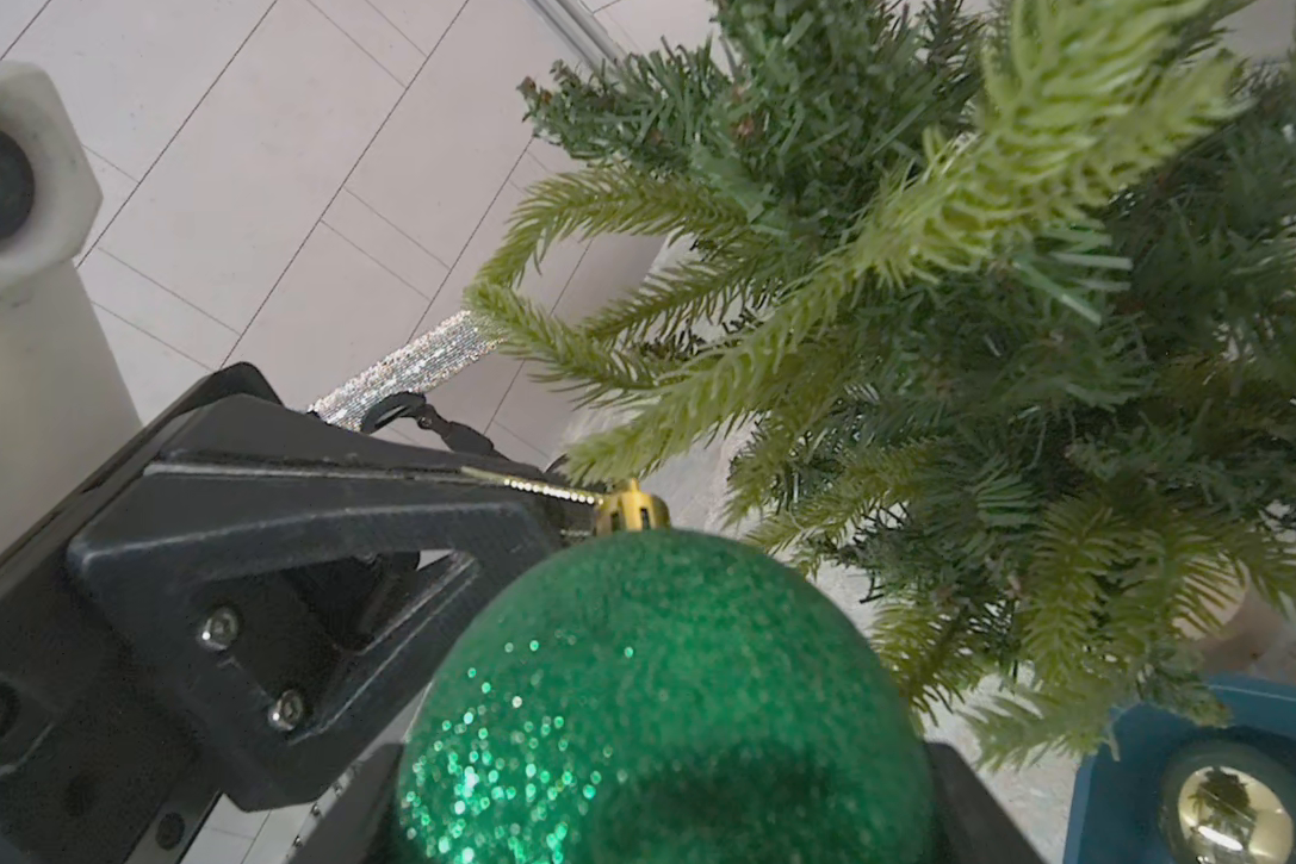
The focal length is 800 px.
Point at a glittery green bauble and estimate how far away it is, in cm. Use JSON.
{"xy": [661, 791], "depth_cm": 7.3}
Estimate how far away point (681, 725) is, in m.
0.08
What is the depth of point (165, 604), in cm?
15.3
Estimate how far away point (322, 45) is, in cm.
73.6
